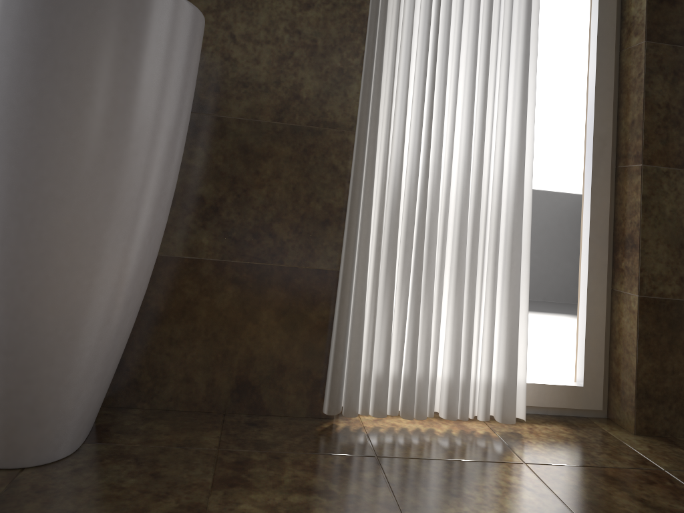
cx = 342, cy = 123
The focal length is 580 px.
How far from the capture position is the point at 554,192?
4.29m

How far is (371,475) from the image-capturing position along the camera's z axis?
114 centimetres

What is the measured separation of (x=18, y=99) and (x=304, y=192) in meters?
0.70

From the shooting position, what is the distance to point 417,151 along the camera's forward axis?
148 cm

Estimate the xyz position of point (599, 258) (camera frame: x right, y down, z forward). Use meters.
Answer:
(0.74, 0.39, 1.67)

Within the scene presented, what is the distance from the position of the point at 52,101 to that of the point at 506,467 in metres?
1.18

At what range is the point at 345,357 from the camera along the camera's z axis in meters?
1.39

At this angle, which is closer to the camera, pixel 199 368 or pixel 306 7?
pixel 199 368

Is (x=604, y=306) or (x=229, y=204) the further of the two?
(x=604, y=306)

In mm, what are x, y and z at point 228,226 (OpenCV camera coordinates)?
(-284, 257, 1438)

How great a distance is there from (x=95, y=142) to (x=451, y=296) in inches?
36.4

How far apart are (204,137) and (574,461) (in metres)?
1.15

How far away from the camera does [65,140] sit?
100 cm

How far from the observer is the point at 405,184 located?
4.85 feet

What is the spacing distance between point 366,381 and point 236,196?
0.55 m

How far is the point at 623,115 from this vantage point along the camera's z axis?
1721 mm

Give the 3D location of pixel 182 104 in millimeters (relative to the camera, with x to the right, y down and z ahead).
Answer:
(-328, -39, 1184)

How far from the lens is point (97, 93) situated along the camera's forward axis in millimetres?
1024

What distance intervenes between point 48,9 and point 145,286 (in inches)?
22.6

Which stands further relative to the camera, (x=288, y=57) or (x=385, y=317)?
(x=288, y=57)

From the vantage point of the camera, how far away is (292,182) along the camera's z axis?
1.47 meters

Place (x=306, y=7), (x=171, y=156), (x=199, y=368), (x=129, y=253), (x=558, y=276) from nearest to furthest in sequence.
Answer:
(x=129, y=253)
(x=171, y=156)
(x=199, y=368)
(x=306, y=7)
(x=558, y=276)

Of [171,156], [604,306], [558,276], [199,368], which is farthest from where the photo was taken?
[558,276]
